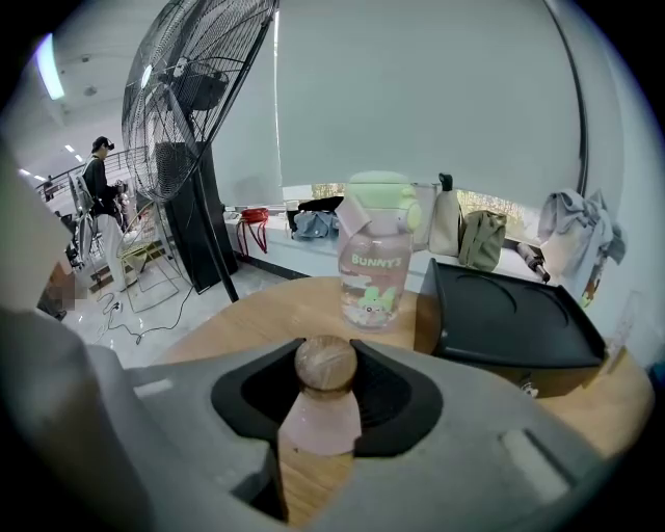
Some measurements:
Prompt: Along the viewing direction, how far away is the pale green lid seen at (378, 192)?
Response: 4.7 inches

Prompt: Next: point (219, 215) or the round wooden knob seen at (324, 362), which is closer to the camera?
Response: the round wooden knob seen at (324, 362)

Prompt: i need the depth for point (257, 276)
Response: 45.9 inches

Prompt: Is point (263, 313) less than 6 inches from the camera? Return a boolean.
Response: false

Prompt: Point (347, 264) is how far from the camera?
Response: 6.1 inches

Prompt: So how far away from us is point (289, 317) in this picture?
Response: 8.7 inches

Prompt: Need depth of point (404, 228) from the camera.
Response: 4.9 inches

Prompt: Give me the depth of point (259, 338).
Response: 7.4 inches

